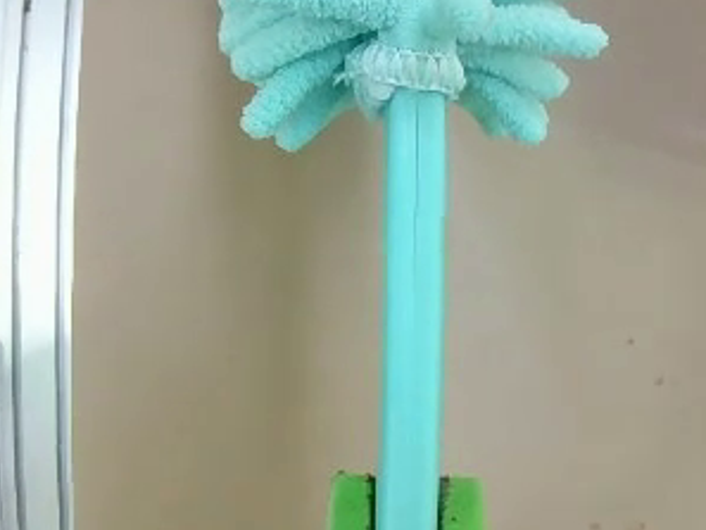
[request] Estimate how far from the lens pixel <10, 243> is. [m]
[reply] 0.540 m or so.
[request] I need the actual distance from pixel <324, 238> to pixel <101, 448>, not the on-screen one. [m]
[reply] My estimate is 0.149 m.
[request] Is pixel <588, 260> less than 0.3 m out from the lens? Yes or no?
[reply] No
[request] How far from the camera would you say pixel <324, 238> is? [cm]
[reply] The depth is 39.9 cm.
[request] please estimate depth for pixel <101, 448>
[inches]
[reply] Around 16.0 in.
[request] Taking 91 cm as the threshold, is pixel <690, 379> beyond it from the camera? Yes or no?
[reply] No
